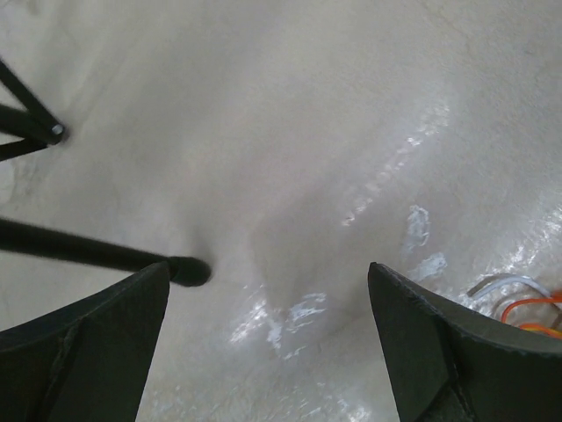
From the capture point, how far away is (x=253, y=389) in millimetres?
210

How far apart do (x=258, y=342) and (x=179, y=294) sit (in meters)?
0.061

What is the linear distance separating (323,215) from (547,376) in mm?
155

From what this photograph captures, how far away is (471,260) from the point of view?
18.2cm

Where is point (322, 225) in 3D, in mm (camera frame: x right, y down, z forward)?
(21, 7, 202)

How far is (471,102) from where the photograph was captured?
184mm

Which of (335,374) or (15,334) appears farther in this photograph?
(335,374)

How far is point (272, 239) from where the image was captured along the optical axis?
0.687 feet

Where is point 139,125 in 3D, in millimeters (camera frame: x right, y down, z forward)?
(-102, -61, 236)

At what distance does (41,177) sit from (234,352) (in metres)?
0.196

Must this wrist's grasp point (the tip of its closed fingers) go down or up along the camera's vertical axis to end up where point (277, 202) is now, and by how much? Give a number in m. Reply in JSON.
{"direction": "up", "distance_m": 0.031}

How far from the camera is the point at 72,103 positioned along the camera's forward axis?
0.251 meters

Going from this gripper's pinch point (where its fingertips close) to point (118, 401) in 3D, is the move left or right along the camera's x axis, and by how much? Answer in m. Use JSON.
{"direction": "left", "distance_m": 0.042}

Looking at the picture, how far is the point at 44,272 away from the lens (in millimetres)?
254

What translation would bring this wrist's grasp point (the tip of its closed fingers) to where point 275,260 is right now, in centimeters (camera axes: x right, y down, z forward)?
(0.1, 0.4, 6.0)

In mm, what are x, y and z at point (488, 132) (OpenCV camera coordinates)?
(108, -43, 181)

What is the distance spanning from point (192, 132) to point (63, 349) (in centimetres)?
17.1

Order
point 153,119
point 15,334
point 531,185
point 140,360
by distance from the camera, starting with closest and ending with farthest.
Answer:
1. point 15,334
2. point 140,360
3. point 531,185
4. point 153,119

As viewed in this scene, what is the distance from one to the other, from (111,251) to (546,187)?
221 mm

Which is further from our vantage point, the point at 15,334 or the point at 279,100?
the point at 279,100

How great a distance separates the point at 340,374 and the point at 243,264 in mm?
86

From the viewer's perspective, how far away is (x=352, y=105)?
0.654 feet

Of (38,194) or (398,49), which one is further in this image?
(38,194)

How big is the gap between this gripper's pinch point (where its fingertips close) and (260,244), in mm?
64

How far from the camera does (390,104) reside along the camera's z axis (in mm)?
194

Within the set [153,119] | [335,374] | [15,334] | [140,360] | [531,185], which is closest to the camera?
[15,334]

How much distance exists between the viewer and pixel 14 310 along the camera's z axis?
26.0 cm
